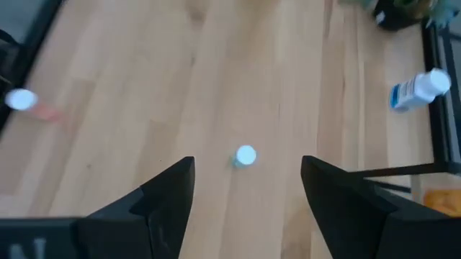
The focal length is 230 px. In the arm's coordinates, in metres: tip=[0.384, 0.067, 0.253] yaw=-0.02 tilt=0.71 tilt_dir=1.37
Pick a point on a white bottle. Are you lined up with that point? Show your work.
White bottle: pixel (415, 93)
Going straight down, the gripper lands at: (212, 195)
Offset right in the picture: about 0.351 m
Offset up in the picture: about 0.175 m
Picture right, in the arm's axes = (cos(yaw), sin(yaw)) = (cos(-0.02), sin(-0.02)) = (1.000, -0.020)
Picture up, in the arm's axes = (-sin(yaw), cos(yaw)) = (0.020, 1.000)
Move = offset right * picture right + offset up * picture up = 0.351 * (1.000, -0.020) + 0.175 * (0.020, 1.000) = (0.354, 0.168) m
New position = tip + move = (0.384, 0.067) + (0.354, 0.168) = (0.738, 0.235) m
Distance to move = sqrt(0.354^2 + 0.168^2) = 0.392 m
Lined up (within 0.02 m)? 0.392 >= 0.02, so no
